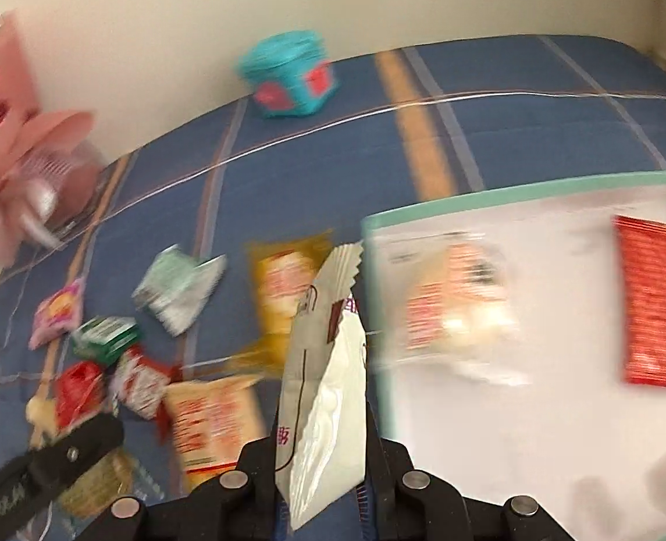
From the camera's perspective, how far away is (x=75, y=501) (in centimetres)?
11.6

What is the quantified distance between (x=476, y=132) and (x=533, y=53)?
8.43 inches

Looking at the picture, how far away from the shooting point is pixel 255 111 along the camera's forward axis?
428 millimetres

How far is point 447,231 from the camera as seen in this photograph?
0.776ft

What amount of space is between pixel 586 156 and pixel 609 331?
0.160 metres

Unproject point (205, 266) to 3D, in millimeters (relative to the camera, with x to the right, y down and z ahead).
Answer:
(-102, -5, 274)

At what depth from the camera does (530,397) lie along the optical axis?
16.9 centimetres

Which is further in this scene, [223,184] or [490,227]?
[223,184]

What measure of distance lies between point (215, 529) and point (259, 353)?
0.148 metres

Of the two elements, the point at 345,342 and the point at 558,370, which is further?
the point at 558,370

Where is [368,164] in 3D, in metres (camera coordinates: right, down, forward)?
(0.031, -0.093, 0.302)

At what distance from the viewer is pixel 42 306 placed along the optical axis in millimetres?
322

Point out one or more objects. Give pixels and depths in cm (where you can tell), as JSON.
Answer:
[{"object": "white packet", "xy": [324, 389], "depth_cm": 8.4}, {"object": "red packet", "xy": [656, 307]}, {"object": "blurred clear packet", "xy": [453, 307]}]

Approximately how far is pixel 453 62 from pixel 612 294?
325 mm

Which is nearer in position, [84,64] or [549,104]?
[549,104]

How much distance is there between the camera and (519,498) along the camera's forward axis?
0.202 feet

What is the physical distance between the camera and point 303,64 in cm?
33.5

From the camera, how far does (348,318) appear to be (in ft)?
0.314
